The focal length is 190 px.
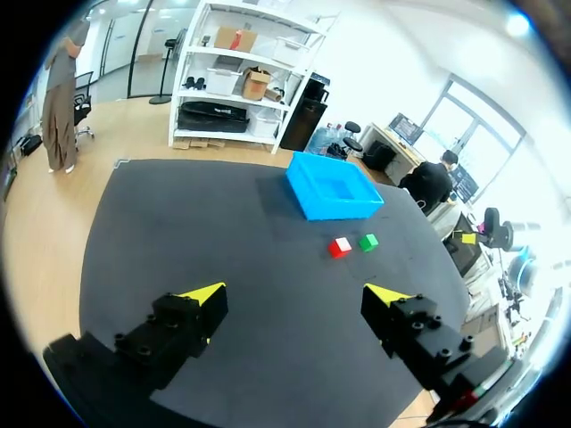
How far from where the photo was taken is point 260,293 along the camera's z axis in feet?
0.867

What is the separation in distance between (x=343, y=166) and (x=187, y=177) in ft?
1.381

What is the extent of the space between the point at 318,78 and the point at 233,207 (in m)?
2.031

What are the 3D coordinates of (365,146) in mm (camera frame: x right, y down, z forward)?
(1165, -1170, 2760)

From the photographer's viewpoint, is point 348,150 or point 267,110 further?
point 348,150

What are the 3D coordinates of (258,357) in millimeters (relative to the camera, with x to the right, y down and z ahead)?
(-48, 187, 199)

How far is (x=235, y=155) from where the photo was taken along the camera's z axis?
164.1cm

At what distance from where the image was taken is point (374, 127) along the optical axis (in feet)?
7.900

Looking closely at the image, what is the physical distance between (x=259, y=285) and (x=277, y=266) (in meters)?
0.050

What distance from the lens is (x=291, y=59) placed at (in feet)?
3.817

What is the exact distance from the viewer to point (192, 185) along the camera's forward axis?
1.111ft

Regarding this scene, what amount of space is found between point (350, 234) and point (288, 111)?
163.8 centimetres

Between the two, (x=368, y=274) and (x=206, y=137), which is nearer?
(x=368, y=274)

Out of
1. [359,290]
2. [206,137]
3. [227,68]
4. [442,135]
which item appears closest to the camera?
[359,290]

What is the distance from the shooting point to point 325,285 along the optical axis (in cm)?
31.8

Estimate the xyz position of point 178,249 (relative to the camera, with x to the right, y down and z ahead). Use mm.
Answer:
(-179, 48, 250)

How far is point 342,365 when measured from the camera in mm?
225

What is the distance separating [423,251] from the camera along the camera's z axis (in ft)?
1.789

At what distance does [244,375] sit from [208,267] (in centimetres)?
16.7

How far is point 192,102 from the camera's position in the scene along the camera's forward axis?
4.525 feet

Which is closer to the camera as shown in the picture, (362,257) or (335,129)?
(362,257)

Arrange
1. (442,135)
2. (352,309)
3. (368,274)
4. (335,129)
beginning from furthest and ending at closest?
1. (442,135)
2. (335,129)
3. (368,274)
4. (352,309)

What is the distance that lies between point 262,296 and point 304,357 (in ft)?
0.374
